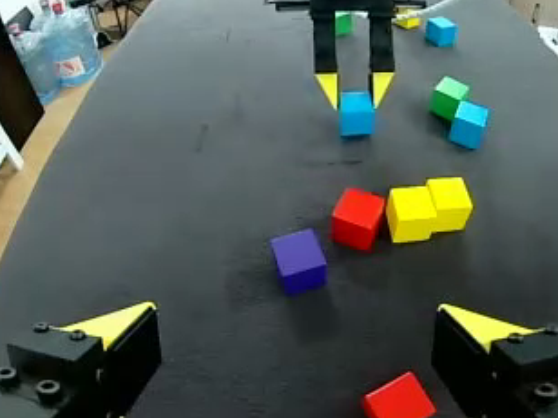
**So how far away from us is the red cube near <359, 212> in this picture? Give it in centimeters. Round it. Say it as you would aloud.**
twenty-seven centimetres

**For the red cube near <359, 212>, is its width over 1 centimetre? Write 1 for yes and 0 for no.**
1

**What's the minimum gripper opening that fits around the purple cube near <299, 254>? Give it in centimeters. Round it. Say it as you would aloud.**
three centimetres

